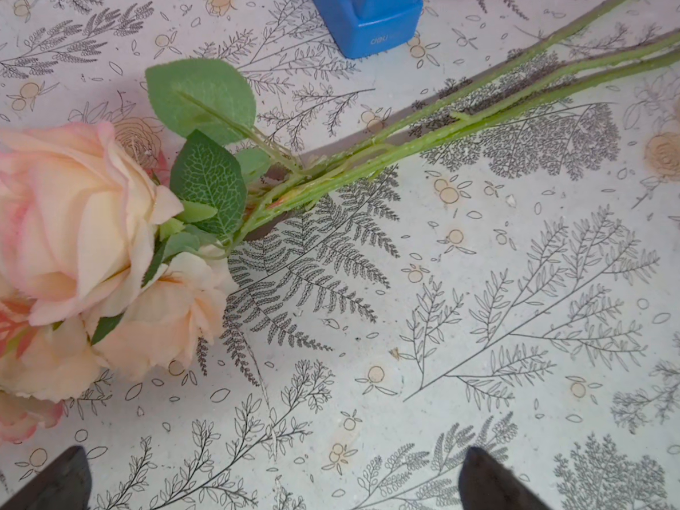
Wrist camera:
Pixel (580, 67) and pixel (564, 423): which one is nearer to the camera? Pretty sure it's pixel (564, 423).
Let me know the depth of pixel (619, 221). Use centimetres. I'd estimate 24.7 cm.
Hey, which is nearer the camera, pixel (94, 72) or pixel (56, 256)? Pixel (56, 256) is closer.
